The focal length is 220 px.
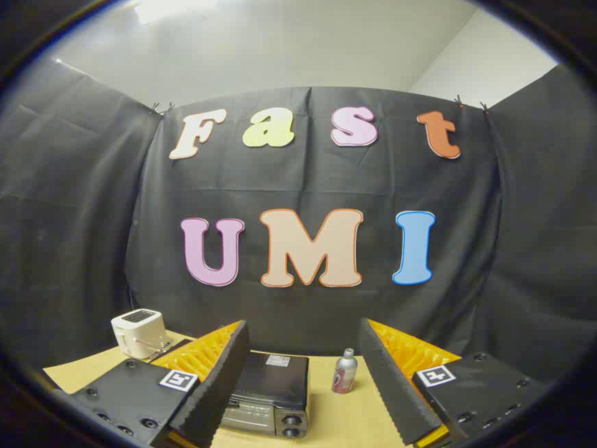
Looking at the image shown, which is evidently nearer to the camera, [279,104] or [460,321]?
[460,321]

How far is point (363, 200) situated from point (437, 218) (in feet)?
0.952

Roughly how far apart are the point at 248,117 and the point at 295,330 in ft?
3.319

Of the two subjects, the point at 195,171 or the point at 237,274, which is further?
the point at 195,171

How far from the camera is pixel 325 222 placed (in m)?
0.751

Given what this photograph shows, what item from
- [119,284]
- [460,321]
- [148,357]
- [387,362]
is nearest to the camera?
[387,362]

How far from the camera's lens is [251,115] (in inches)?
34.36

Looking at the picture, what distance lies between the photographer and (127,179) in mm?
849

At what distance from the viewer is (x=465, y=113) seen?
0.694 m

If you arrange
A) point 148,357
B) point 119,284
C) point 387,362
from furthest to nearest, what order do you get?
point 119,284 > point 148,357 > point 387,362

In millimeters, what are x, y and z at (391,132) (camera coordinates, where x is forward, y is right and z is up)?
(752, 353, 409)

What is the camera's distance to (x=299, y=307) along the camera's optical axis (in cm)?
73.9

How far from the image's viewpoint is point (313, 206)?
76.9 centimetres

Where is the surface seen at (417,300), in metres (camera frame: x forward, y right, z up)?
(0.684, 0.427, -0.313)

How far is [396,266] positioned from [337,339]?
0.373 meters

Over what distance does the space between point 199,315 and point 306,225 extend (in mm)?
613

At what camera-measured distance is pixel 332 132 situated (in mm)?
796

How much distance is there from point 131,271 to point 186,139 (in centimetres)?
77.5

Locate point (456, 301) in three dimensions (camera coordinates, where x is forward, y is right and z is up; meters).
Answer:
(0.658, 0.608, -0.338)

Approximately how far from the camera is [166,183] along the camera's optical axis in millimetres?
897

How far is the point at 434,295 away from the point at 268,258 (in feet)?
2.055

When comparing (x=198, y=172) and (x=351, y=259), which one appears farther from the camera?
(x=198, y=172)

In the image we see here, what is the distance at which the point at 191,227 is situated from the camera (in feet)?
2.770
